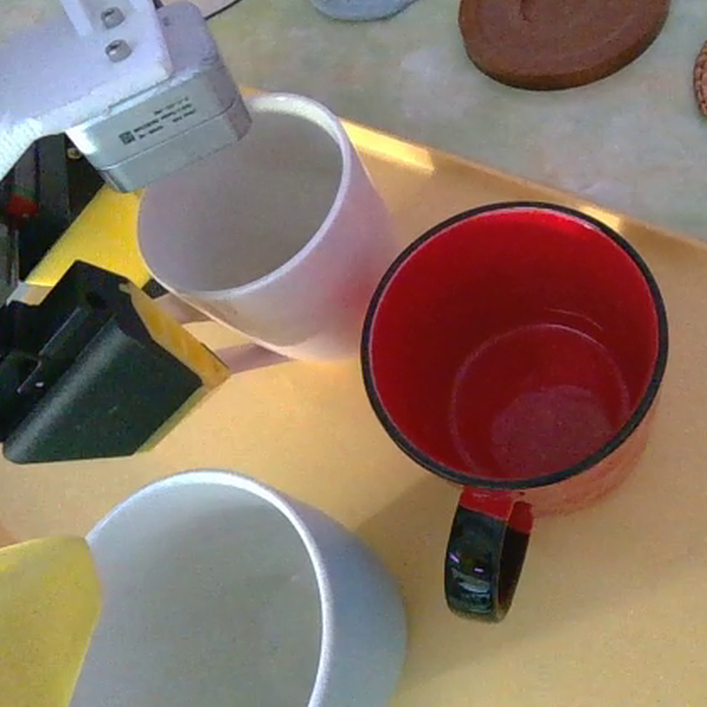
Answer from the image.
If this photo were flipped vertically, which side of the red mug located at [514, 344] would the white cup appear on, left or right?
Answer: left
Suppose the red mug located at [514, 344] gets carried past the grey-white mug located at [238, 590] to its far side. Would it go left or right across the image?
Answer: left
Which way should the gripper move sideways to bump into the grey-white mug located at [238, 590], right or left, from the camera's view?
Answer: left
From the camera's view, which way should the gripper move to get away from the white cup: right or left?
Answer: right
